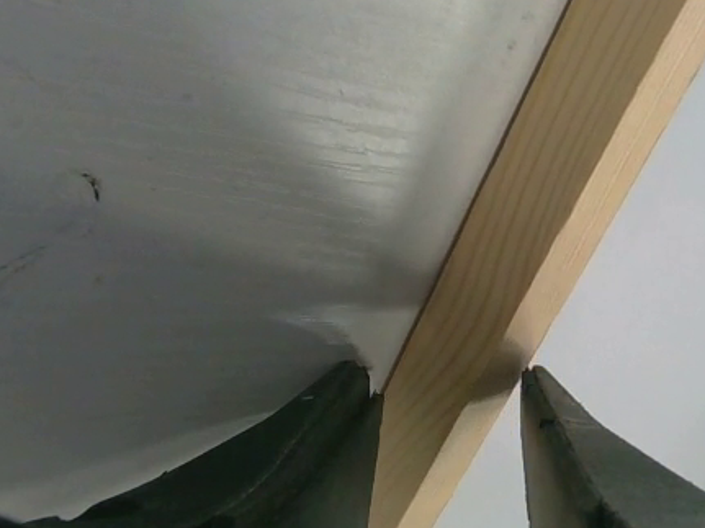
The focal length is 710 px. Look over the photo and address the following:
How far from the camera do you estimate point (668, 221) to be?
0.596ft

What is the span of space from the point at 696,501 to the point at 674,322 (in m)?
0.17

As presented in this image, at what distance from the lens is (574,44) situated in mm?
118

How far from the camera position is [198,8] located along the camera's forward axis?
0.09 meters

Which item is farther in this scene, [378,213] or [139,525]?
[378,213]

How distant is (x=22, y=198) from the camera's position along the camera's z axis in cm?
9.4

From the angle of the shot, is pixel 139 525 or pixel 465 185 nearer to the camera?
pixel 139 525

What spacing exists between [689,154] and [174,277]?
127mm

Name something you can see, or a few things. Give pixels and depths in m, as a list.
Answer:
- rail [596,110]: 0.115 m

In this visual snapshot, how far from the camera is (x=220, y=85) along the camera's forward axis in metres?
0.10

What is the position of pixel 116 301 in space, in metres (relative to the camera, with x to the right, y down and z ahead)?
(-0.034, 0.006, 0.110)

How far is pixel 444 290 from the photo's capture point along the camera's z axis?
144 mm

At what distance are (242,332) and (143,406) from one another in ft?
0.07

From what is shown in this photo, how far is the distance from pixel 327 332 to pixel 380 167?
0.04 meters

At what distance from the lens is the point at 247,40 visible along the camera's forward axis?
0.10 meters

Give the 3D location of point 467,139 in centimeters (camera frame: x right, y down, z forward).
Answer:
(2.1, -2.2, 12.7)

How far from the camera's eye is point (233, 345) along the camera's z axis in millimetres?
127

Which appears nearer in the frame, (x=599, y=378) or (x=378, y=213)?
(x=378, y=213)
